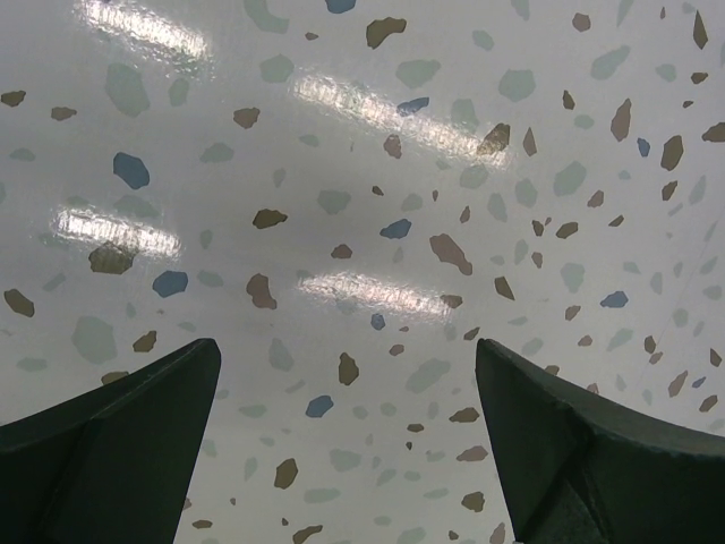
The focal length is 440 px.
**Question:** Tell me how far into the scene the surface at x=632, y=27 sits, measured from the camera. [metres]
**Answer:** I'd estimate 0.22 metres.

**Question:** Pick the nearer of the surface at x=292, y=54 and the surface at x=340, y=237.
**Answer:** The surface at x=292, y=54, I think.

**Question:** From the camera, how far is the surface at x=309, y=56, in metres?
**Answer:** I'd say 0.19 metres.

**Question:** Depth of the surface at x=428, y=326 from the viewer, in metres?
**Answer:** Maybe 0.24 metres.

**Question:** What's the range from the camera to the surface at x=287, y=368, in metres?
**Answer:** Looks like 0.23 metres.

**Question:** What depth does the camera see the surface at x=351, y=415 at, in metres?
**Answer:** It's about 0.24 metres away.

